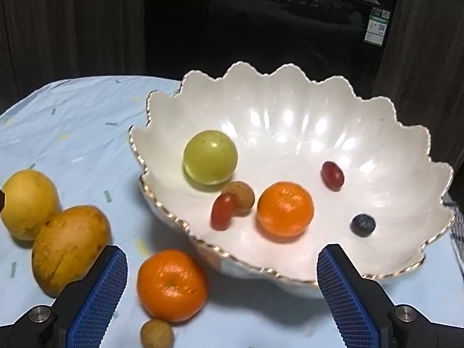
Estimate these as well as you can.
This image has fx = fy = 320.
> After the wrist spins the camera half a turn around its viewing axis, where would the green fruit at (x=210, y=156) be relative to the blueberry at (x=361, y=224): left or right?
right
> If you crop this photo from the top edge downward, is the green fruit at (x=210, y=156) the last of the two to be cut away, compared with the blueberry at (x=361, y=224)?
no
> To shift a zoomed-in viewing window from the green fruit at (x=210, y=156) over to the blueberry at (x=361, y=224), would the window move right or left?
right
